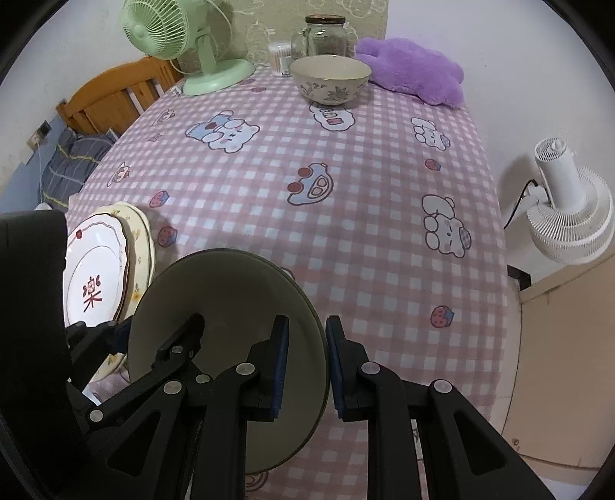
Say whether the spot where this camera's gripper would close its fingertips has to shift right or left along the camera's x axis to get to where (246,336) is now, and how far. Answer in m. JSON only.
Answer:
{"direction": "left", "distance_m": 0.035}

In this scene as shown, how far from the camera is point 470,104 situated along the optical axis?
0.358 meters

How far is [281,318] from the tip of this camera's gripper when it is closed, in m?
0.029

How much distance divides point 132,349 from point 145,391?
6.3 centimetres

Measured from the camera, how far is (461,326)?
7.40 inches

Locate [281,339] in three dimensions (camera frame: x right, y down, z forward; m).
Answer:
(-0.010, 0.030, 0.091)

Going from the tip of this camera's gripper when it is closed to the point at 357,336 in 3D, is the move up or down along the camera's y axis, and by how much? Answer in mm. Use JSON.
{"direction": "down", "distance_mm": 26}

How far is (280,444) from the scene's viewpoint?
0.301 ft

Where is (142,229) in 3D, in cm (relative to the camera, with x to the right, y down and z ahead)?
(-16.3, -3.5, 19.5)

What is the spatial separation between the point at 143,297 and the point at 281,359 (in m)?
0.098

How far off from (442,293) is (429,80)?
1.257ft

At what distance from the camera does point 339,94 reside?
26.6 centimetres

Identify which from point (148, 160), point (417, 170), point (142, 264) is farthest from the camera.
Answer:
point (148, 160)

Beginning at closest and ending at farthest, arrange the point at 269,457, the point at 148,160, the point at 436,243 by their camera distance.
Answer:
1. the point at 269,457
2. the point at 436,243
3. the point at 148,160

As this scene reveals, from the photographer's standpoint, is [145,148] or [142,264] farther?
[145,148]

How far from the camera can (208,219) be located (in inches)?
9.53

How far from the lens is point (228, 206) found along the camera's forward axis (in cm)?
24.8

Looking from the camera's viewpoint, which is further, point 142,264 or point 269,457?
point 142,264

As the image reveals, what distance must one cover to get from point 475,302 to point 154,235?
14.31 inches

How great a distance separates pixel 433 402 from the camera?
5.7 centimetres

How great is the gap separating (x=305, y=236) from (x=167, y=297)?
0.465ft

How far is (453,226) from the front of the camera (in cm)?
22.9

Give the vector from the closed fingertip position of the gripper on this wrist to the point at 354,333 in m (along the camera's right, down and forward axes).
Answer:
(0.041, 0.023, 0.064)

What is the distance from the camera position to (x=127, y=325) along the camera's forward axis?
117 mm

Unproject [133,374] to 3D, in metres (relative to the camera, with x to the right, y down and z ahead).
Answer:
(-0.106, 0.068, 0.106)

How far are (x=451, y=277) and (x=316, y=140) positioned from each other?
23.4 centimetres

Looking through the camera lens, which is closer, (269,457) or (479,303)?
(269,457)
